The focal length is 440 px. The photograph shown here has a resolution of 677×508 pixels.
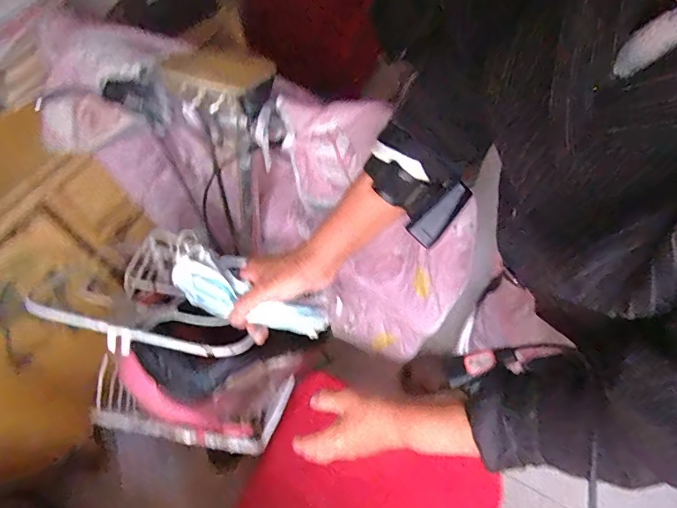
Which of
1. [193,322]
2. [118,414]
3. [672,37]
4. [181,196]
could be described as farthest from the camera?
[181,196]

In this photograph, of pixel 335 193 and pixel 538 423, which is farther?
pixel 335 193

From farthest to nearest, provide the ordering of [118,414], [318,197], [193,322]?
[118,414]
[318,197]
[193,322]

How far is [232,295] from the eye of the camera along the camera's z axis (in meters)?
0.46

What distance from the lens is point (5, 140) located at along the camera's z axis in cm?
66.3

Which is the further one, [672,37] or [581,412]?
[581,412]

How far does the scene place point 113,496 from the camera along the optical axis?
40.36 inches

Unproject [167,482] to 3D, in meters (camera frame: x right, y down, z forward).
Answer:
(-0.435, 0.579, 1.114)

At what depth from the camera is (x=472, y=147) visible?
16.75 inches

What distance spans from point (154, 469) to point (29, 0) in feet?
3.34

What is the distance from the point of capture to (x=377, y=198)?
43.2cm

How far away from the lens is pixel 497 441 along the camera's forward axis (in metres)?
0.37

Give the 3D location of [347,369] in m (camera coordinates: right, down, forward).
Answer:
(0.026, 0.327, 1.245)

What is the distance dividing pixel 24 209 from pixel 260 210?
0.36m

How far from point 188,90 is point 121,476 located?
97.0 cm

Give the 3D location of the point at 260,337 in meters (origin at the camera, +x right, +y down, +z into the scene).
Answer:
(-0.087, 0.093, 0.494)

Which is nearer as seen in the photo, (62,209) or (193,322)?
(193,322)

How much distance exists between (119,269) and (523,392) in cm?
80.8

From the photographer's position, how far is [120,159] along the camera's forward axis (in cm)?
73.2

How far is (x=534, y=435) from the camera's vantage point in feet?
1.15

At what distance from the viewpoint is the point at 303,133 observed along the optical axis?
51.0 cm

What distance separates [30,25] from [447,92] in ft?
2.24

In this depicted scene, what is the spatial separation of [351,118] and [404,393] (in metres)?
0.92
